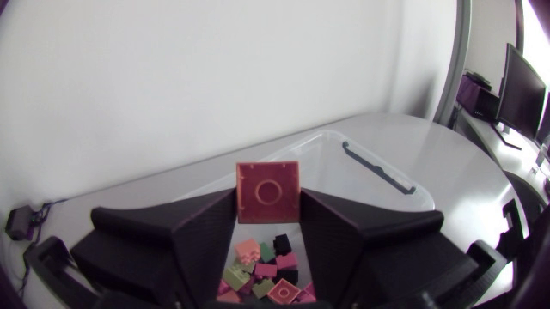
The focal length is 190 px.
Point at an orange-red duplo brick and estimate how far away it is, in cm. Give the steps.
Position in the image: (268, 190)
Edges: (267, 162), (268, 223)
Size in the image = √((268 − 267)² + (223 − 162)²) = 61 px
Actual size ≈ 3.2 cm
Depth = focal length × actual size ÷ size in the image = 190 × 3.2 ÷ 61 = 10.0 cm
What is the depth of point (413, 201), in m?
0.177
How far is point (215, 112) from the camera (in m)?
0.452
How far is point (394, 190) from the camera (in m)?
0.205
